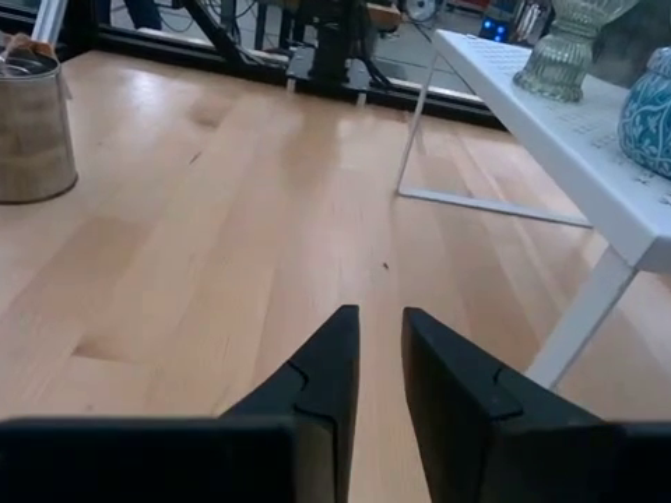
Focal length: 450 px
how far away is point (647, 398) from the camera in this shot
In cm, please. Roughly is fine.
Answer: 29 cm
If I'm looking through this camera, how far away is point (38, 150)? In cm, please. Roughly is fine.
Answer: 32 cm
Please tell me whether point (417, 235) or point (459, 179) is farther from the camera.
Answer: point (459, 179)
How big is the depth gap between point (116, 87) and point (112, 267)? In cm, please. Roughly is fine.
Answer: 26 cm
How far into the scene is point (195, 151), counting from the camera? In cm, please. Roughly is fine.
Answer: 45 cm
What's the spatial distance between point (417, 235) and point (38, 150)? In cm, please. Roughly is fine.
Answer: 30 cm
